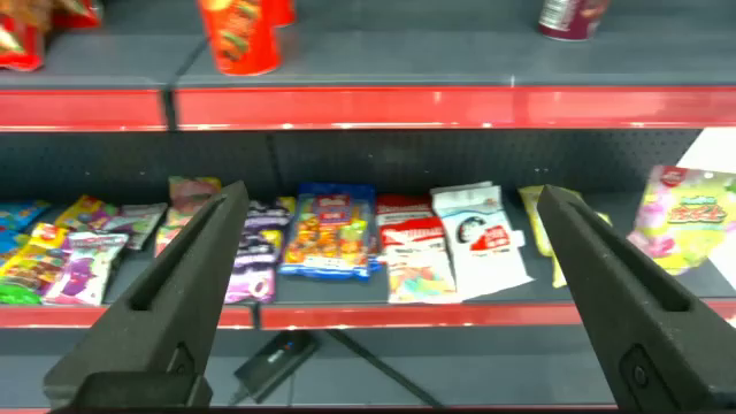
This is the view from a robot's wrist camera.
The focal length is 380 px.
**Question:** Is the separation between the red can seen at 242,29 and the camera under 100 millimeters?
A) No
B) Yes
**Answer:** A

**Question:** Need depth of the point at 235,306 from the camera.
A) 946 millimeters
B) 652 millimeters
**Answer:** B

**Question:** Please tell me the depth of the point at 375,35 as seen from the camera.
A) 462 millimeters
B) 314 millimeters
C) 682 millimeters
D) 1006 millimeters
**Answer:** A

